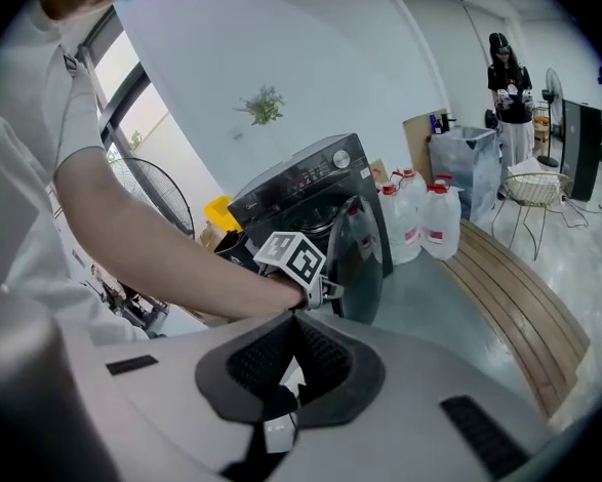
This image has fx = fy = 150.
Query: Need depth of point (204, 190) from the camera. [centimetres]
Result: Approximately 143.6 cm.
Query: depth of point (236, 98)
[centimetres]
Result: It's about 85.1 cm away.
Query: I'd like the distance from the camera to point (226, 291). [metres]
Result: 0.180 m or so.
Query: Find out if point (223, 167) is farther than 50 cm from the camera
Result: yep
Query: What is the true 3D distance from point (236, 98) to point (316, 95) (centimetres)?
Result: They're about 59.2 cm apart.
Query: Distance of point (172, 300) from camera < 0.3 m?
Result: yep
